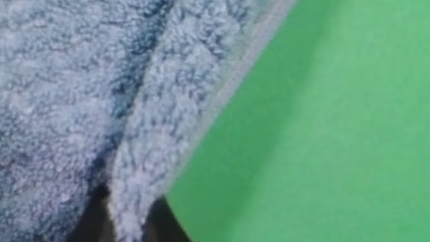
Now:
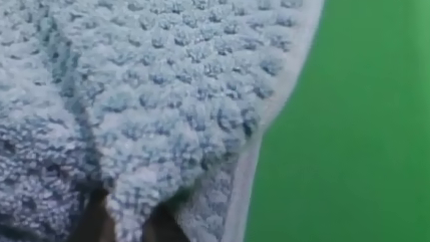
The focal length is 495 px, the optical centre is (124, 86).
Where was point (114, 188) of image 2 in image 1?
moved
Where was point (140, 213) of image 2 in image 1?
moved
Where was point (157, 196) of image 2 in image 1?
moved
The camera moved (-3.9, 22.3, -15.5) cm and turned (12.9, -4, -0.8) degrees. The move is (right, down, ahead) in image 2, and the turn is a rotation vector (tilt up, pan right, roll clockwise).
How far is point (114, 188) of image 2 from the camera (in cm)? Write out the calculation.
Match in image 1: it moved, so can't triangulate
Estimated depth ≈ 10.8 cm
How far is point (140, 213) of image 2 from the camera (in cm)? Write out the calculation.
Match in image 1: it moved, so can't triangulate
Estimated depth ≈ 10.4 cm
